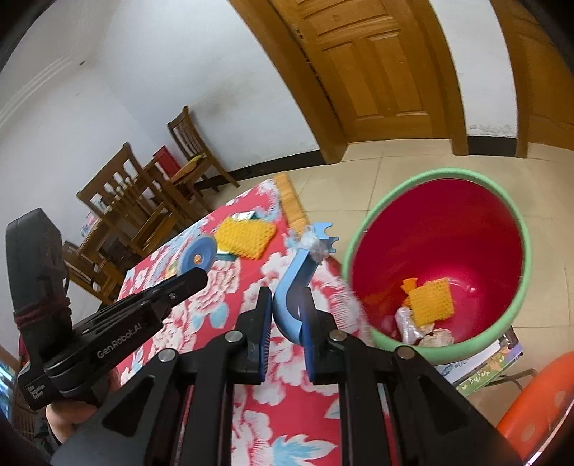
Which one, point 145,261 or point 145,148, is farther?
point 145,148

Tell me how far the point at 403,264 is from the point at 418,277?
62 mm

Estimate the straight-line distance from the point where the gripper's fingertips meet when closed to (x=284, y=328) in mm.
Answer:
25

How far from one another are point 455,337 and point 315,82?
60.55 inches

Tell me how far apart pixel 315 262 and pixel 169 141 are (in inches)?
99.29

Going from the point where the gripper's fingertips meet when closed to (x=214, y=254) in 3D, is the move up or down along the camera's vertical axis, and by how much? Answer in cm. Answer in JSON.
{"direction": "up", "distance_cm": 2.2}

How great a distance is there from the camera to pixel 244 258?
321 mm

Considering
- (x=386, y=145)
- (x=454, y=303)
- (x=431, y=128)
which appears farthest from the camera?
(x=386, y=145)

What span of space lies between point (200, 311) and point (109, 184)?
107.9cm

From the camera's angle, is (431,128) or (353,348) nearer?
(353,348)

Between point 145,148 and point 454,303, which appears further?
point 145,148

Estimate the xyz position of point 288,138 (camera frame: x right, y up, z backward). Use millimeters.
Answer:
(29, 718, -1491)

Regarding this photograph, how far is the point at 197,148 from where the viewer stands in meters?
1.795

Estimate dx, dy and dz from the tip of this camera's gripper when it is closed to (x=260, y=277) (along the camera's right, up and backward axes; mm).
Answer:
(-32, -14, -150)

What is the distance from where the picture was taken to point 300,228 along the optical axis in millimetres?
307

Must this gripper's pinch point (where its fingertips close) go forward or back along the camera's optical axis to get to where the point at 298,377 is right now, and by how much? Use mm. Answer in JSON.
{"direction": "forward", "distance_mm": 40}

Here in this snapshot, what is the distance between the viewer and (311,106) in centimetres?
119.7

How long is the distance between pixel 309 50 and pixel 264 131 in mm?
706

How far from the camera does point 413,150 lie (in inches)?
45.06

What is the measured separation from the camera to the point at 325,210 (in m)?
1.204

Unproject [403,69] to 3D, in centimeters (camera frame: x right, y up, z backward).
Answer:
(70.5, 100.1, -87.3)

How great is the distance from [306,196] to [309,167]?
0.352 meters

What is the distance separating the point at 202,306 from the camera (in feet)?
0.968

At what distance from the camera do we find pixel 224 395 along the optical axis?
5.2cm

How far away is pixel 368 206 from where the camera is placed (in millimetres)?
1056

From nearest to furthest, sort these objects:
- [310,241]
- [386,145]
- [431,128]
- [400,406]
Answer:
[400,406]
[310,241]
[431,128]
[386,145]

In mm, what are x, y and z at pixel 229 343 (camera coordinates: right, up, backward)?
(-20, -39, -73)
